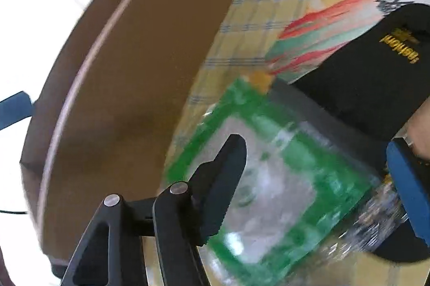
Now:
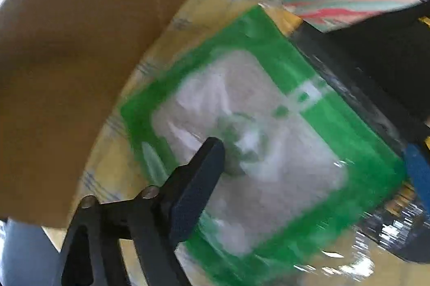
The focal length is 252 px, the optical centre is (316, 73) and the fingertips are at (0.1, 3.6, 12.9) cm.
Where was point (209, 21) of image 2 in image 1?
[213, 91]
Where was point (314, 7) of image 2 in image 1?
[291, 57]
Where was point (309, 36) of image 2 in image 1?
[280, 91]
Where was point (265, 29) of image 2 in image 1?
[247, 94]
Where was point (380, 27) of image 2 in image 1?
[344, 59]
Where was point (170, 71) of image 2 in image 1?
[192, 141]
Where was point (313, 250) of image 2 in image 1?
[305, 255]
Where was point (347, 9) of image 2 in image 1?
[318, 50]
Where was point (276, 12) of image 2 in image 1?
[256, 75]
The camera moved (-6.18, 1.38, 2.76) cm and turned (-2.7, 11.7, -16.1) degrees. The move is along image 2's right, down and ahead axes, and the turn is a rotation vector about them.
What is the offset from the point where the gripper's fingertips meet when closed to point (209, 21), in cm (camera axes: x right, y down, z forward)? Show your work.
In image 1: (213, 91)
Lens distortion: large, but it has little effect on this depth
Without the rotation = (213, 91) rotated by (2.7, -11.7, 16.1) degrees = (148, 40)
Parallax in x = 148 - 209 = -61 px
Pixels from centre = 148 - 316 = -168 px
Depth = (focal length · move right - pixels from centre · move ahead) / parallax = (252 · (-6.18) - (-168) · 2.76) / (-61) = (-1557.36 - (-463.68)) / (-61) = -1093.68 / (-61) = 17.9 cm
Right of the camera ≈ -8.3 cm
Down from the camera ≈ -4.0 cm
From the fingertips = (right, down, depth) - fingertips = (-8.3, -4.0, 17.9) - (0.1, 3.6, 12.9) = (-8.4, -7.6, 5.0) cm
Between the fingers? no
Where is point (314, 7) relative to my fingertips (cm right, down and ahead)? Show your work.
In image 1: (291, 57)
Lens distortion: small
Without the rotation = (291, 57) rotated by (2.7, -11.7, 16.1) degrees = (245, 30)
Parallax in x = 245 - 314 = -69 px
Pixels from centre = 245 - 316 = -71 px
Depth = (focal length · move right - pixels from centre · move ahead) / parallax = (252 · (-6.18) - (-71) · 2.76) / (-69) = (-1557.36 - (-195.96)) / (-69) = -1361.4 / (-69) = 19.7 cm
Right of the camera ≈ -0.1 cm
Down from the camera ≈ -5.3 cm
From the fingertips = (right, down, depth) - fingertips = (-0.1, -5.3, 19.7) - (0.1, 3.6, 12.9) = (-0.2, -8.9, 6.8) cm
Between the fingers? no
